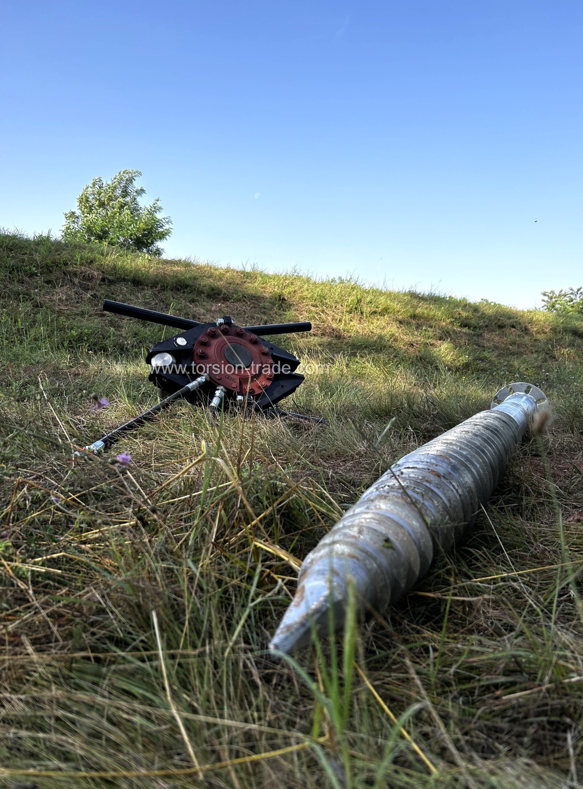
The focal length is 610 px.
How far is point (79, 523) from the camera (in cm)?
139.0
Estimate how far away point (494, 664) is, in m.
1.123
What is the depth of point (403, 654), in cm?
115.6
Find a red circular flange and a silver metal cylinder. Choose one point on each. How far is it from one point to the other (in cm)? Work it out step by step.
Red circular flange: pixel (229, 358), depth ≈ 232.6 cm
Silver metal cylinder: pixel (407, 517), depth ≈ 120.8 cm
Offset in the image plane ≈ 60.2 cm
Depth offset = 232.6 − 120.8 = 111.8 cm
Total distance = √(offset in the image plane² + depth offset²) = √(60.2² + 111.8²) = 127.0 cm
